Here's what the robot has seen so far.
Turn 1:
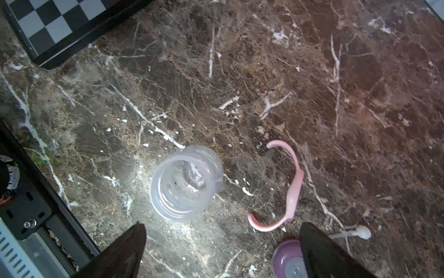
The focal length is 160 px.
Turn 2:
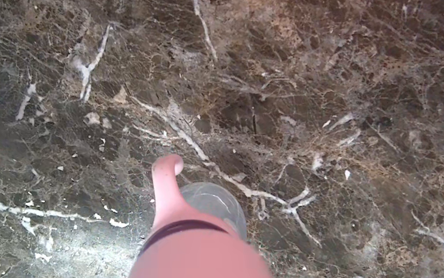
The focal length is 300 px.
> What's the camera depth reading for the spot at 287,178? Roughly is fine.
From the viewpoint of this photo, the spot at 287,178 is 29 cm away.
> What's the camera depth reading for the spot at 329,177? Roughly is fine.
The estimated depth of the spot at 329,177 from the camera is 29 cm.
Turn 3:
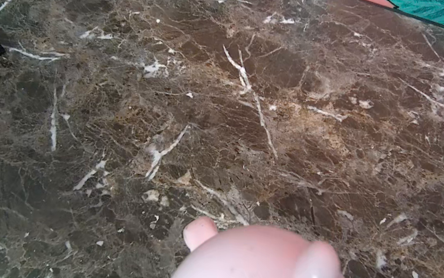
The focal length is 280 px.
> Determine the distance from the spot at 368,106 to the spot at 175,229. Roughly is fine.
The distance of the spot at 368,106 from the spot at 175,229 is about 25 cm.
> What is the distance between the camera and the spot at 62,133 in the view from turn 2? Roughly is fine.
The distance from the camera to the spot at 62,133 in the view from turn 2 is 29 cm.
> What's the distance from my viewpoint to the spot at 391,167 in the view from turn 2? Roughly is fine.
The camera is separated from the spot at 391,167 in the view from turn 2 by 30 cm.
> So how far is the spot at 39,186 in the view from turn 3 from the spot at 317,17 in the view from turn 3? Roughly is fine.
The straight-line distance between the spot at 39,186 in the view from turn 3 and the spot at 317,17 in the view from turn 3 is 39 cm.
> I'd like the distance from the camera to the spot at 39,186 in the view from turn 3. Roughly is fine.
The distance from the camera to the spot at 39,186 in the view from turn 3 is 30 cm.
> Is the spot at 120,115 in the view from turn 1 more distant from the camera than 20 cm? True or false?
true
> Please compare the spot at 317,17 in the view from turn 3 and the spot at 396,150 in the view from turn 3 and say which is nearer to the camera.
Of the spot at 317,17 in the view from turn 3 and the spot at 396,150 in the view from turn 3, the one in front from the camera's view is the spot at 396,150 in the view from turn 3.
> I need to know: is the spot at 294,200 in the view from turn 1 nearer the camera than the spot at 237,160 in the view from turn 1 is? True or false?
true
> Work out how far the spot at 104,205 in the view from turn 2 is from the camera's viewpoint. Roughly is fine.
The z-distance from the camera to the spot at 104,205 in the view from turn 2 is 29 cm.
